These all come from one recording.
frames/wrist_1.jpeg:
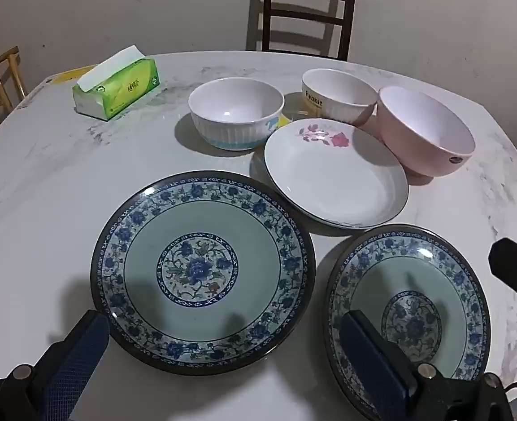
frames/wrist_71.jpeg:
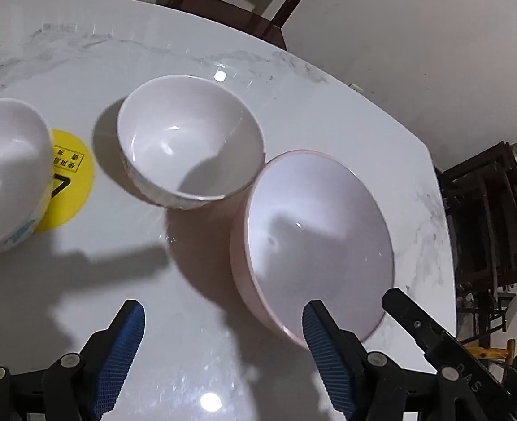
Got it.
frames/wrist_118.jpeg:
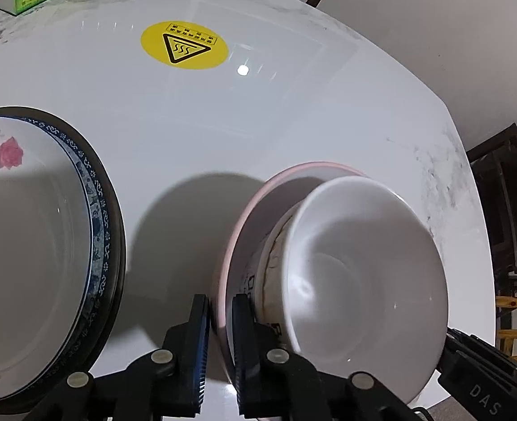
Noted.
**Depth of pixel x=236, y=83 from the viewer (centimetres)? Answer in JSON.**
{"value_cm": 26.3}

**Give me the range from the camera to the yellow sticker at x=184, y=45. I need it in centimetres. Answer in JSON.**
{"value_cm": 25.7}

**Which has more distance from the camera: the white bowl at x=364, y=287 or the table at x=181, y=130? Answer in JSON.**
{"value": "table"}

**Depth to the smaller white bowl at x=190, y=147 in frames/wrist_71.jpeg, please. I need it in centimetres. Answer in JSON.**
{"value_cm": 25.8}

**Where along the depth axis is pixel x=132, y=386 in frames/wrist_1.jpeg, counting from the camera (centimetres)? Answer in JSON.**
{"value_cm": 17.2}

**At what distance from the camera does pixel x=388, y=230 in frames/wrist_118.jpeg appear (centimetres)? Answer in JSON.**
{"value_cm": 15.6}

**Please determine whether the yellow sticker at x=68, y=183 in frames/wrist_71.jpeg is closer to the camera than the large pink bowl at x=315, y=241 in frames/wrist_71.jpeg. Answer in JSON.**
{"value": true}

